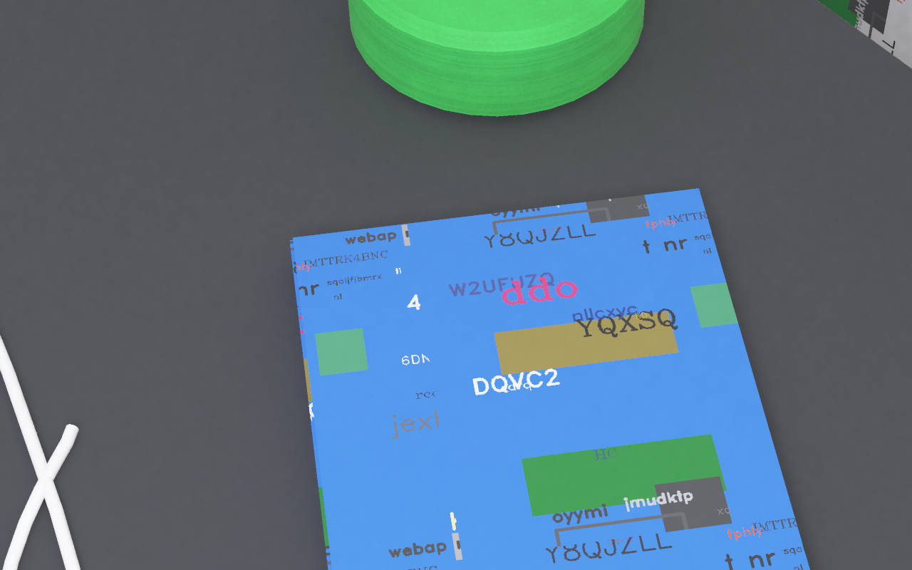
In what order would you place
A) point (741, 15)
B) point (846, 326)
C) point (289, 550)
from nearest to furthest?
point (289, 550)
point (846, 326)
point (741, 15)

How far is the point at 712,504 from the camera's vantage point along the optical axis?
0.515m

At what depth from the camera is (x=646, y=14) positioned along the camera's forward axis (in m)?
0.645

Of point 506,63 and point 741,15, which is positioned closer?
point 506,63

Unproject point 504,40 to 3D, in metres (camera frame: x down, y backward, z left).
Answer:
(-0.071, -0.591, -0.014)

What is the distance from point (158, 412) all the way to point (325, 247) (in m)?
0.067

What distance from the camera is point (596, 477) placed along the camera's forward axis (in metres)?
0.521

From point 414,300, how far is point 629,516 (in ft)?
0.296

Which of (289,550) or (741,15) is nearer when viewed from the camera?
(289,550)

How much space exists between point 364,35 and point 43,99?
0.102m

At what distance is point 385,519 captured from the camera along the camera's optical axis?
515mm

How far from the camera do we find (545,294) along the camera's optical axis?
0.560 meters

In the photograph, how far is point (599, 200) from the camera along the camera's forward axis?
58.1 centimetres

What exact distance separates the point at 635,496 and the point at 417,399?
6.4 centimetres

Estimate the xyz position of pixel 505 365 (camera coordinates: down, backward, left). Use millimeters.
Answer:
(22, -545, -13)

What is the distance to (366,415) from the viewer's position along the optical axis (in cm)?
53.5

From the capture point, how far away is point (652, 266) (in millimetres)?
565

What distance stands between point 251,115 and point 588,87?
0.340 feet

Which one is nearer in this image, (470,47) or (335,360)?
(335,360)

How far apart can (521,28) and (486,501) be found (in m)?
0.150

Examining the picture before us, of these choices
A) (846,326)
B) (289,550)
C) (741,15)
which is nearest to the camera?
(289,550)

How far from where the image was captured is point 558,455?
0.526 meters

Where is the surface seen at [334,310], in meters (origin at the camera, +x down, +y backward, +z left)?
(0.007, -0.558, 0.033)
